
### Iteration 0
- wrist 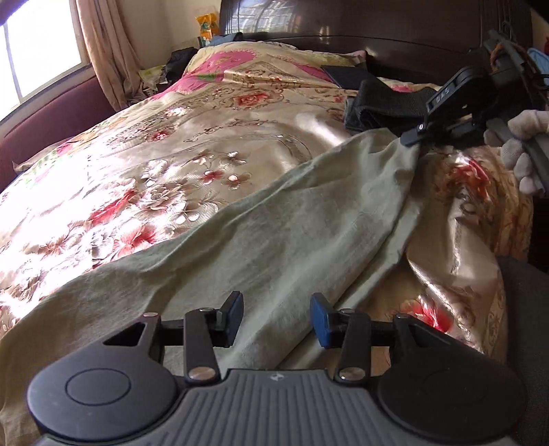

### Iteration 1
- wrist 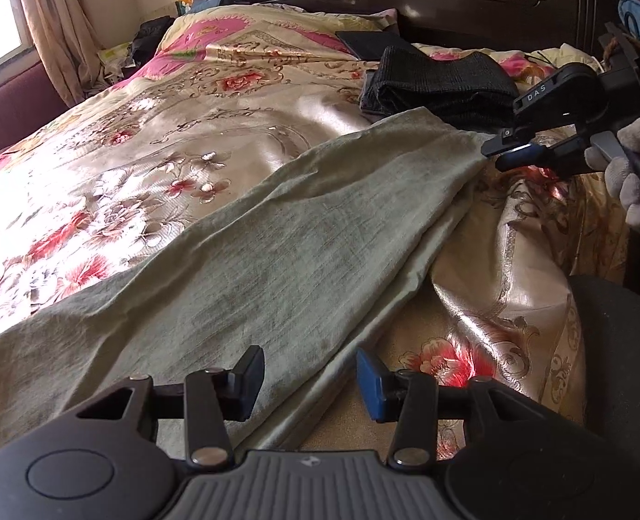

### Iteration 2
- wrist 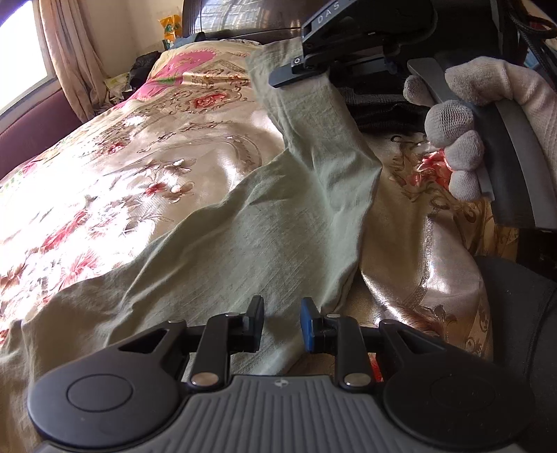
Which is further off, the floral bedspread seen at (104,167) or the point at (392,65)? floral bedspread seen at (104,167)
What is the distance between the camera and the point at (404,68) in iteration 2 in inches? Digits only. 5.3
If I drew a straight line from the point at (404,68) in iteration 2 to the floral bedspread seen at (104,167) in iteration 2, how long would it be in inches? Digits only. 20.8
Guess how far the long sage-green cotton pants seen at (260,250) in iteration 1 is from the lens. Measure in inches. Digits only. 9.6
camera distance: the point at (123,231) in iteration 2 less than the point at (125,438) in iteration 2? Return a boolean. false
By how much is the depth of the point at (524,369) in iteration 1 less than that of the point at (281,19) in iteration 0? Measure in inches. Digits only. 29.9
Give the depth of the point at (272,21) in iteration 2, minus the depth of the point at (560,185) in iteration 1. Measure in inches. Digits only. 20.8
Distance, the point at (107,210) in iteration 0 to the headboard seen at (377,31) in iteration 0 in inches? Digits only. 40.2
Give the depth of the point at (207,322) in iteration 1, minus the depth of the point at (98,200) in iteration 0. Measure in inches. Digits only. -6.4
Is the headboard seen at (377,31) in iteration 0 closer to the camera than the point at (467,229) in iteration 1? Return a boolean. false
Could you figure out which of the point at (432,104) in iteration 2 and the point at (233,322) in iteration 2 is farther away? point at (432,104) in iteration 2
